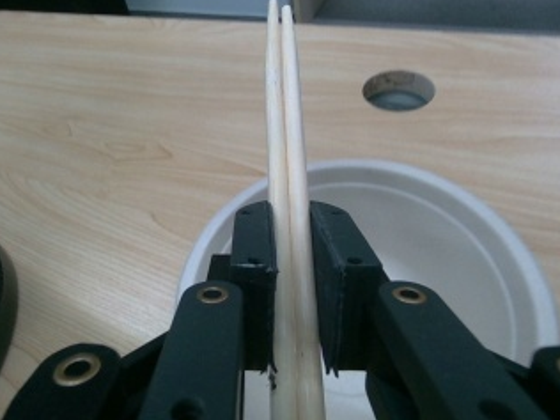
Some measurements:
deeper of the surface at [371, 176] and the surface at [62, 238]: The surface at [62, 238].
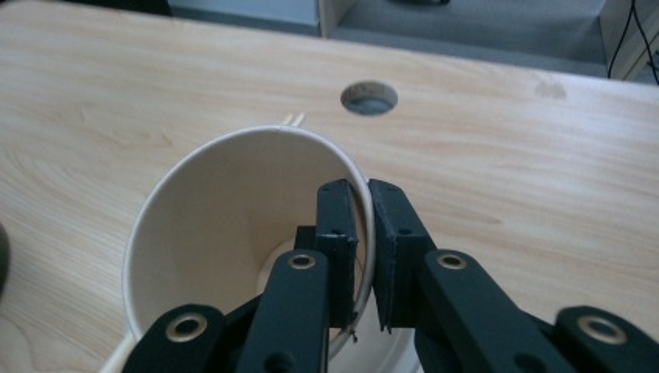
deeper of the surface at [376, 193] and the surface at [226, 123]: The surface at [226, 123].
